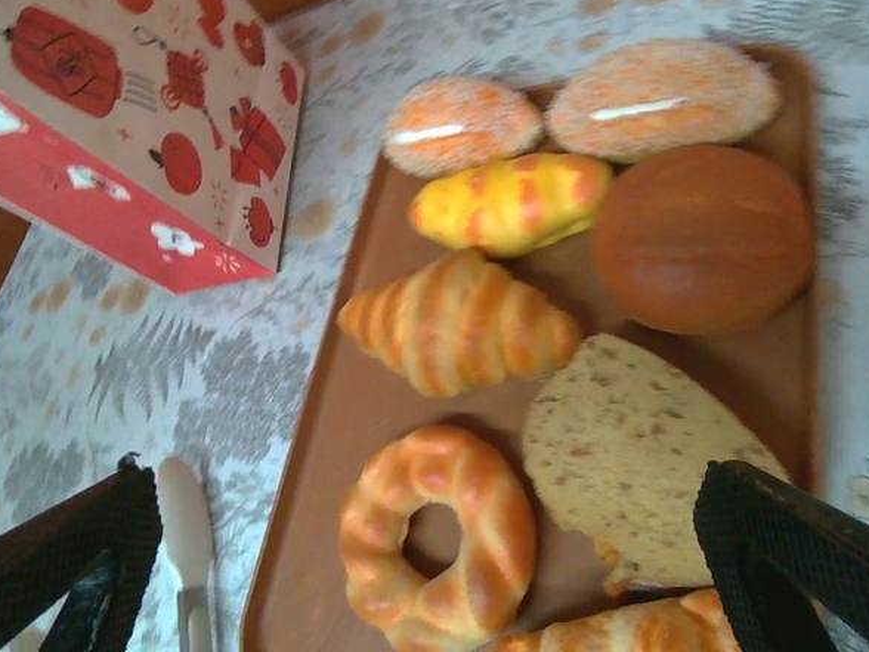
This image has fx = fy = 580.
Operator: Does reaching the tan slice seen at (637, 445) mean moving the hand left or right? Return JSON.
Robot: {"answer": "right"}
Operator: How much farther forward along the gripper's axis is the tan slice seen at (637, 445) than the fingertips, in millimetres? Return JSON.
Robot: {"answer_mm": 118}
